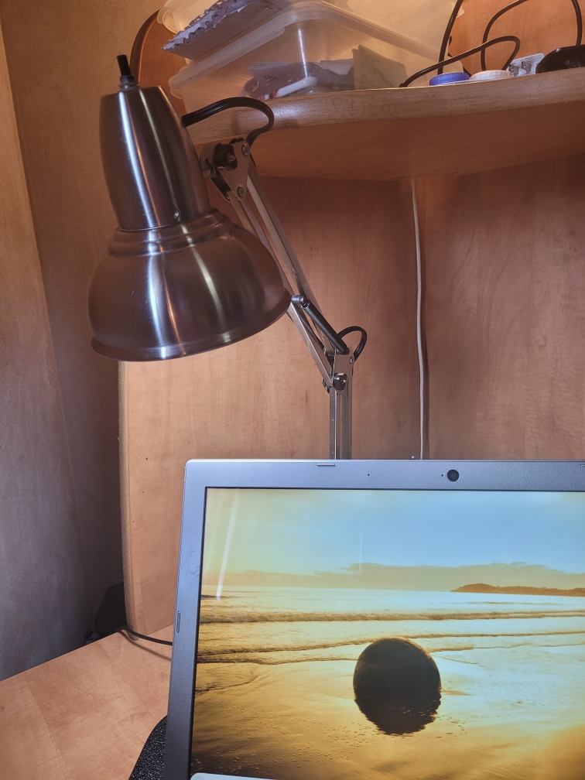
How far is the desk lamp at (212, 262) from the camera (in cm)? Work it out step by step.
Opposite edges: (119, 56), (347, 458)
Actual span: about 32.4 cm
Span in the image = sqrt((347 - 119)^2 + (458 - 56)^2) = 462 px
Focal length: about 570 px
Depth = focal length * actual span / span in the image = 570 * 32.4 / 462 = 40.0 cm
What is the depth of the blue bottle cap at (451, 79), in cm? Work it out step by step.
Opposite edges: (428, 81), (469, 76)
Actual span: about 4.5 cm
Span in the image = sqrt((469 - 428)^2 + (81 - 76)^2) = 41 px
Depth = focal length * actual span / span in the image = 570 * 4.5 / 41 = 62.6 cm
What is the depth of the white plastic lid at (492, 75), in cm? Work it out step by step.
Opposite edges: (469, 78), (510, 73)
Actual span: about 4.3 cm
Span in the image = sqrt((510 - 469)^2 + (78 - 73)^2) = 41 px
Depth = focal length * actual span / span in the image = 570 * 4.3 / 41 = 59.8 cm
